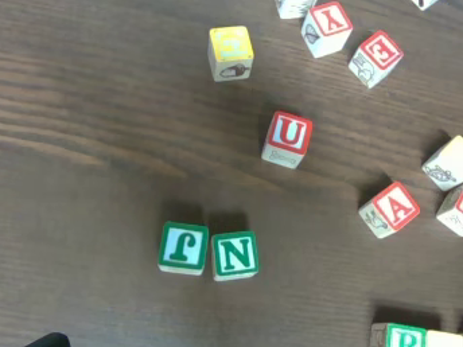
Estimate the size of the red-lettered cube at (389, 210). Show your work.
Real size ~ 4.1 cm
Edges: (368, 227), (410, 195)
Size in the image = sqrt((410 - 368)**2 + (227 - 195)**2) = 53 px
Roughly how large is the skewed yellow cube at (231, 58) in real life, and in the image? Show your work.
Real size ~ 4.0 cm
Edges: (229, 27), (233, 79)
Size in the image = sqrt((233 - 229)**2 + (79 - 27)**2) = 52 px
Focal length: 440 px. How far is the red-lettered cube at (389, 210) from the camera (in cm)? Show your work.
Distance from the camera = focal length * real size / size in the image = 440 * 4.1 / 53 = 34.0 cm
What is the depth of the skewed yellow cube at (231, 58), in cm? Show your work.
Distance from the camera = focal length * real size / size in the image = 440 * 4.0 / 52 = 33.8 cm
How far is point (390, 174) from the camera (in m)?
0.37
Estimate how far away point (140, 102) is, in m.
0.35
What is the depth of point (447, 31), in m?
0.43
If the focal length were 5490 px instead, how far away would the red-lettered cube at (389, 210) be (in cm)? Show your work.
Distance from the camera = focal length * real size / size in the image = 5490 * 4.1 / 53 = 424.7 cm
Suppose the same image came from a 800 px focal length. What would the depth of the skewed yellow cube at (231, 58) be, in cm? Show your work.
Distance from the camera = focal length * real size / size in the image = 800 * 4.0 / 52 = 61.5 cm
